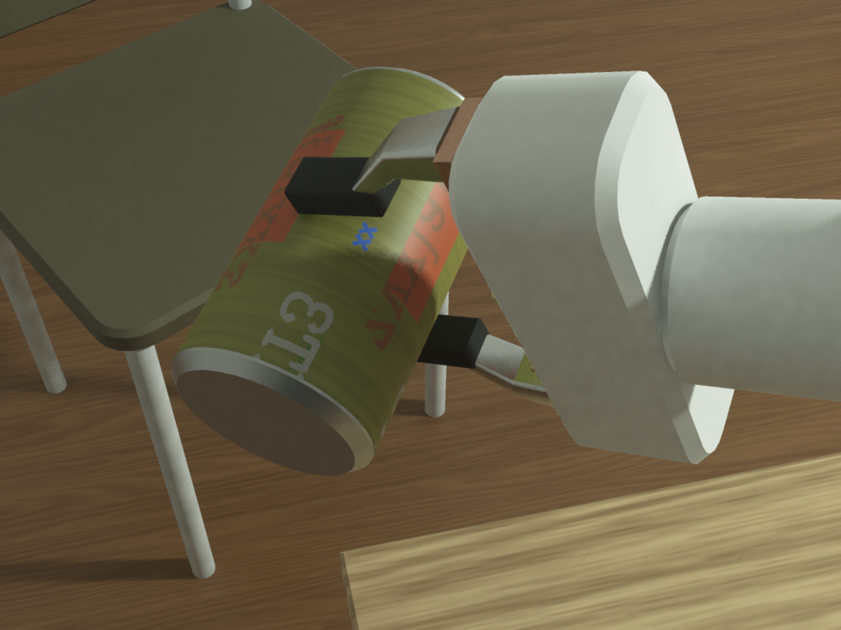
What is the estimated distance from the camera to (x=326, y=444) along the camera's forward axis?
31.2 cm

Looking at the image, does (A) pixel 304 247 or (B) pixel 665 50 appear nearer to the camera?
(A) pixel 304 247

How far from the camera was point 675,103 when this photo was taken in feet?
6.478

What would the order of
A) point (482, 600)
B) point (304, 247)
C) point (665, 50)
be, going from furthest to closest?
point (665, 50) → point (482, 600) → point (304, 247)

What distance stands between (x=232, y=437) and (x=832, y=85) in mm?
1926

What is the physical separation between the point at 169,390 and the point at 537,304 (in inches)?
51.42

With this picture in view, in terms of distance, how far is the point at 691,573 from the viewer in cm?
61.9

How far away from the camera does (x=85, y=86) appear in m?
1.234

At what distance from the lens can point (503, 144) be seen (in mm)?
253

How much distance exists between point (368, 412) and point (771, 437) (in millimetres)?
1271

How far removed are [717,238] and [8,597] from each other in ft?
4.075

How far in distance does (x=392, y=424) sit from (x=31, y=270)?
2.101ft

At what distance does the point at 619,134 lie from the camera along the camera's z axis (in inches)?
9.57

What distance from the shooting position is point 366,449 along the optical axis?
0.311 m

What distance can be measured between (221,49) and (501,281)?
42.85 inches

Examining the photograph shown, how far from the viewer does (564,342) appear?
0.286 metres

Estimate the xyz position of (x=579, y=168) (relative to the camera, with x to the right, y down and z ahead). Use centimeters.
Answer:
(3.6, -3.3, 24.1)

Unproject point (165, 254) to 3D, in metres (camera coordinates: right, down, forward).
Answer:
(-0.249, -0.059, 1.049)

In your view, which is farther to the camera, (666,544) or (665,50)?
(665,50)

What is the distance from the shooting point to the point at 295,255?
1.018 ft

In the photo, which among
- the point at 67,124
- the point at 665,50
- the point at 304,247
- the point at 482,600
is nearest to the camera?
the point at 304,247

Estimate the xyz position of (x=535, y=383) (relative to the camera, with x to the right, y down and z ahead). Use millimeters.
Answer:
(37, 22, 352)
